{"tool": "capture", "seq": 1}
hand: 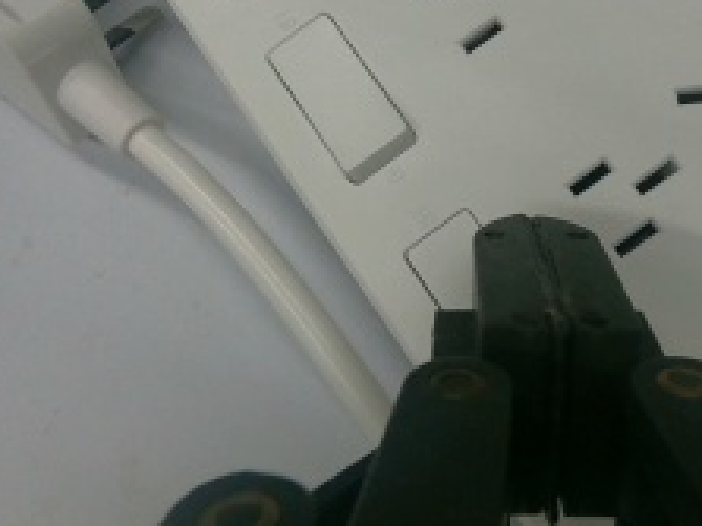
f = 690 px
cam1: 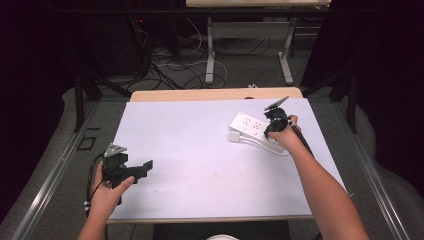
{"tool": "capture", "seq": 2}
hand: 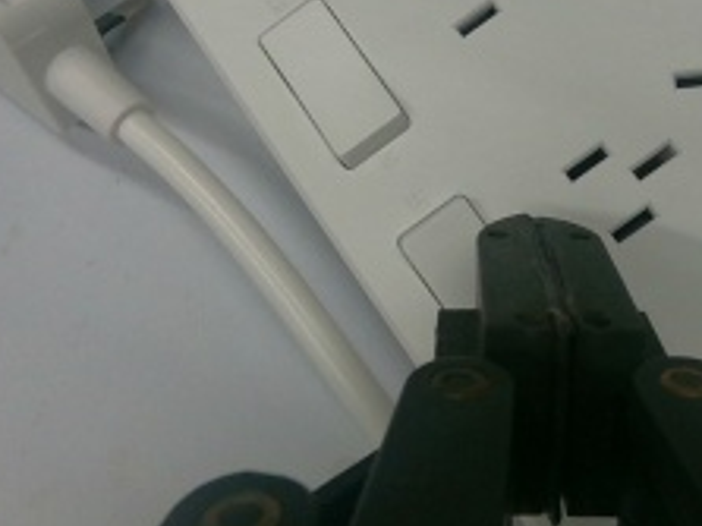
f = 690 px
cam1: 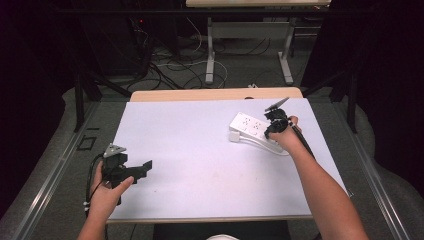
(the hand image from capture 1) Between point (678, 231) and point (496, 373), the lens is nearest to point (496, 373).
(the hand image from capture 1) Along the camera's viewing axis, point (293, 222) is 14.9 cm out.
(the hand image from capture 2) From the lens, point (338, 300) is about 14.3 cm away.
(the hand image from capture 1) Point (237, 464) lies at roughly 14.9 cm from the camera.
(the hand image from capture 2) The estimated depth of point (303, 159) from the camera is 12.1 cm.
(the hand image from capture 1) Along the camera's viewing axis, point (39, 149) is 16.6 cm out.
